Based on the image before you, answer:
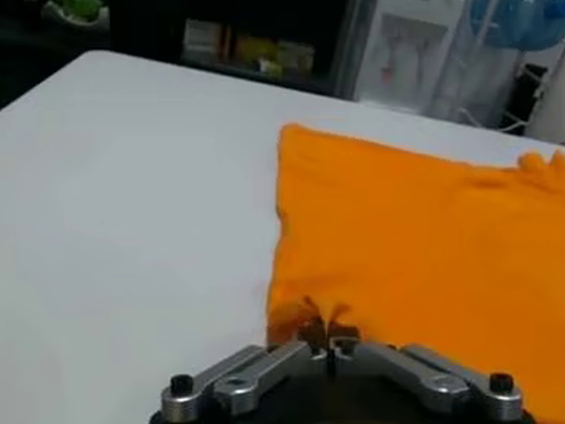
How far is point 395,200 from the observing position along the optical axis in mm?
489

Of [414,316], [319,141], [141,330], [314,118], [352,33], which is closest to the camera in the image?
[141,330]

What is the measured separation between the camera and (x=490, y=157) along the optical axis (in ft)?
2.13

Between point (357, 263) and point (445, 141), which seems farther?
point (445, 141)

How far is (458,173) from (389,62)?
1270mm

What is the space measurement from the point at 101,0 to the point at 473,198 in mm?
1661

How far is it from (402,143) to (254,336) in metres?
0.41

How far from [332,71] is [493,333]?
5.478ft

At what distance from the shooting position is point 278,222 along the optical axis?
0.43 metres

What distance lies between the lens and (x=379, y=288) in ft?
1.20

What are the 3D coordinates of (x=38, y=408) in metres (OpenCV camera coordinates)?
(-0.123, 0.100, 0.247)

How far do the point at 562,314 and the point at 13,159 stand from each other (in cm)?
48.5

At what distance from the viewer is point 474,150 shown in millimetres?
664

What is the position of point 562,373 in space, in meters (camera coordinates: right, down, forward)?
(0.195, 0.112, 0.323)

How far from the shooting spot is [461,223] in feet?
1.56

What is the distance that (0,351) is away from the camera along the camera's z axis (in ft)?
0.89

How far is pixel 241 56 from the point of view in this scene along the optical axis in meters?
1.95

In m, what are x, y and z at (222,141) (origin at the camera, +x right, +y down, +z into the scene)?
(-0.066, -0.078, 0.540)

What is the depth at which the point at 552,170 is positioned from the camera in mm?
626

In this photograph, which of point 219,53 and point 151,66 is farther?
point 219,53

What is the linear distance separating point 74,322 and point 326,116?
1.492 ft

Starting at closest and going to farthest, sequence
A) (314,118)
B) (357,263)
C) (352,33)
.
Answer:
(357,263)
(314,118)
(352,33)

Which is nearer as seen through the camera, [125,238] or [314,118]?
[125,238]
